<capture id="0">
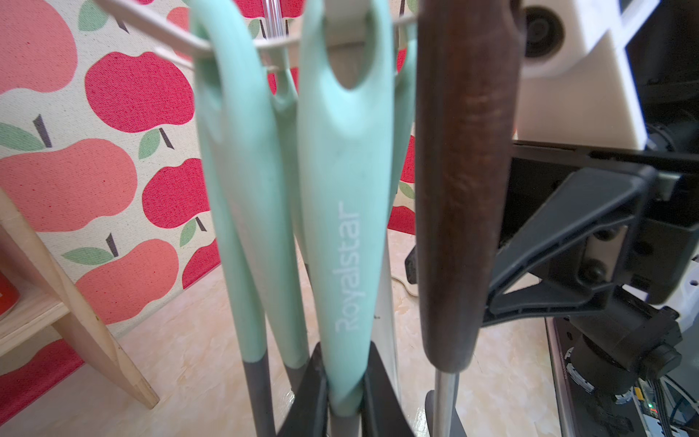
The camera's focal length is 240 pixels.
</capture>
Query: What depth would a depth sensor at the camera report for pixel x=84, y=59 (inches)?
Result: 15.8
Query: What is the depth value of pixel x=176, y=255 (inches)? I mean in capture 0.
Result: 22.2
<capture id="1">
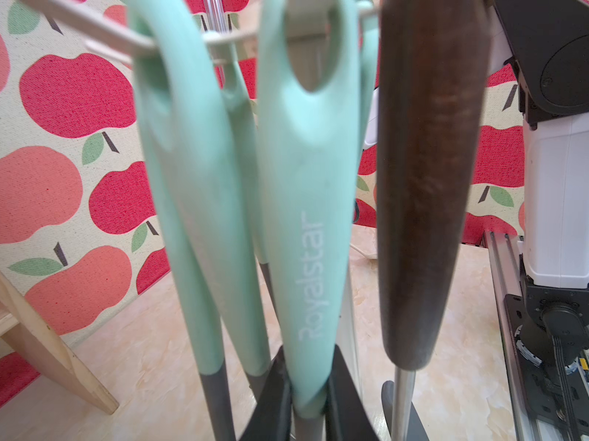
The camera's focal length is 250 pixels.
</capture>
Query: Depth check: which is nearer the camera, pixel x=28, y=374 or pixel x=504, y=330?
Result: pixel x=504, y=330
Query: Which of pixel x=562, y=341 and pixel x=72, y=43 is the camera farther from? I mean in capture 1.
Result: pixel x=72, y=43
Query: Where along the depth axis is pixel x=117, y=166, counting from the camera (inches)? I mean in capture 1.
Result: 21.5
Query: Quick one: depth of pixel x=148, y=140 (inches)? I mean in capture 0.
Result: 19.3
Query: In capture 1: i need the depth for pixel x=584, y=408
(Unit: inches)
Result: 11.5
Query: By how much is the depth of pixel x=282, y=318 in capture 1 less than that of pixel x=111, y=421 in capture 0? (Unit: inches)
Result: 11.1
